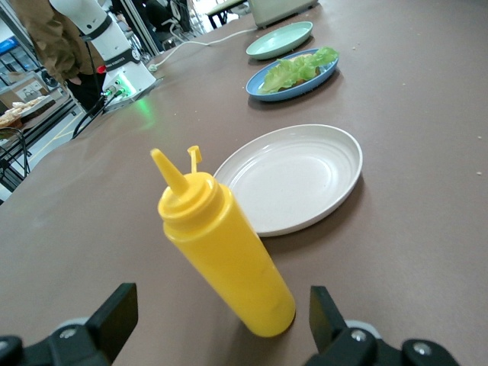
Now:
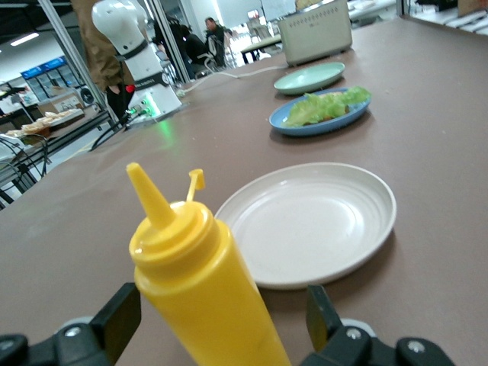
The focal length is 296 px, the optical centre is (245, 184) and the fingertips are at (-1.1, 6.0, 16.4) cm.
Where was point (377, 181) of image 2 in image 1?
[346, 137]
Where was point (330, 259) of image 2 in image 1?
[312, 207]
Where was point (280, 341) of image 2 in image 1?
[277, 270]
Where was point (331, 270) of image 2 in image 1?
[313, 215]
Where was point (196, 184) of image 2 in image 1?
[196, 158]
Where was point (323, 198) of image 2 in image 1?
[302, 157]
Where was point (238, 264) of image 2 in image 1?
[239, 215]
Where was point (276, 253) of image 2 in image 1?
[266, 208]
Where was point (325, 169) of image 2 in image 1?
[301, 131]
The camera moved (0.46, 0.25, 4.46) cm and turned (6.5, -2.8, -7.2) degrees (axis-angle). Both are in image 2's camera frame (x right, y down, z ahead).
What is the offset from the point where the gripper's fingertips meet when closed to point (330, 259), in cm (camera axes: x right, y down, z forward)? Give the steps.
Same point in image 1: (312, 207)
Lens distortion: small
With the camera's turn undone = (312, 207) rotated by (-6.5, 2.8, 7.2) degrees = (323, 251)
Disparity in y = 251 - 259 = -8 px, too small to triangulate
Depth ≈ 27.0 cm
Right of the camera = (x - centre x) · depth / focal length = (330 - 245) · 27.0 / 296 = 7.8 cm
Down from the camera = (y - centre y) · depth / focal length = (259 - 184) · 27.0 / 296 = 6.8 cm
From the fingertips = (right, down, depth) - fingertips = (7.8, 6.8, 27.0) - (-1.1, 6.0, 16.4) = (8.9, 0.8, 10.6) cm
Between the fingers? no
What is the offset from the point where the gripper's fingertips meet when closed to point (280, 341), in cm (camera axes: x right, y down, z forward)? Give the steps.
Same point in image 1: (277, 270)
Lens distortion: small
With the camera's turn undone = (277, 270) rotated by (-6.5, 2.8, 7.2) degrees = (280, 313)
Disparity in y = 313 - 341 = -28 px
Pixels from centre = 313 - 184 = 129 px
Depth = (focal length · move down - pixels from centre · move ahead) / disparity = (296 · 0.25 - 129 · 4.46) / (-28) = (74 - 575.34) / (-28) = -501.34 / (-28) = 17.9 cm
Right of the camera = (x - centre x) · depth / focal length = (280 - 245) · 17.9 / 296 = 2.1 cm
Down from the camera = (y - centre y) · depth / focal length = (341 - 184) · 17.9 / 296 = 9.5 cm
From the fingertips = (right, down, depth) - fingertips = (2.1, 9.5, 17.9) - (-1.1, 6.0, 16.4) = (3.2, 3.5, 1.5) cm
Between the fingers? no
